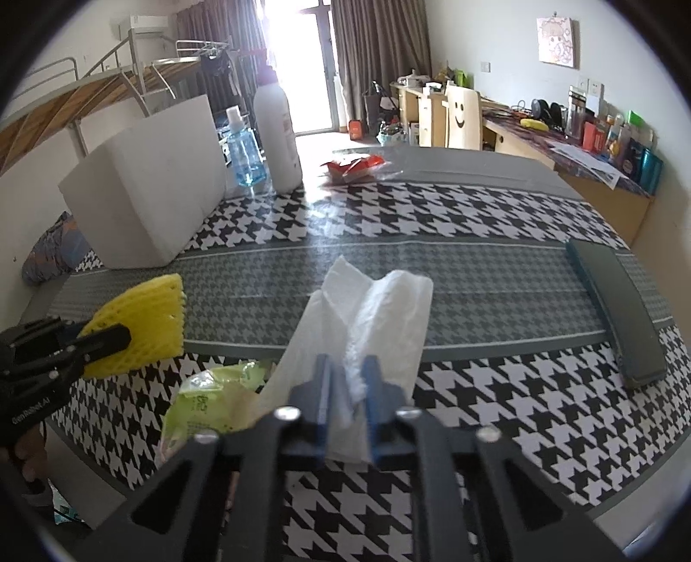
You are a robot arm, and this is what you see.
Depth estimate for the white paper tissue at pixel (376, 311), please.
13.3 centimetres
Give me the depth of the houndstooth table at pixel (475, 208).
26.1 centimetres
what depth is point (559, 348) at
13.9 centimetres
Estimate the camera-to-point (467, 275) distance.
19.4 centimetres
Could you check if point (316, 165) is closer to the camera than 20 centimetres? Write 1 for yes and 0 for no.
0
